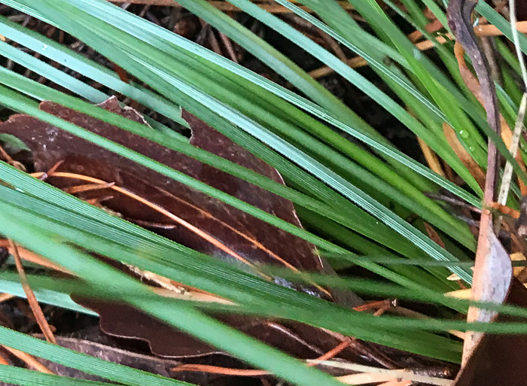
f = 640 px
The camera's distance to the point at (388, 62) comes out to 15.6 cm.
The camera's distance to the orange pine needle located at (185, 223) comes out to 15.5 cm.
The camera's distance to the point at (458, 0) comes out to 12.3 cm.
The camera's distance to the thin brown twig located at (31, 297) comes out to 15.9 cm.
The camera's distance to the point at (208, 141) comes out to 15.6 cm.
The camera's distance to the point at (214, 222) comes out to 15.4 cm.
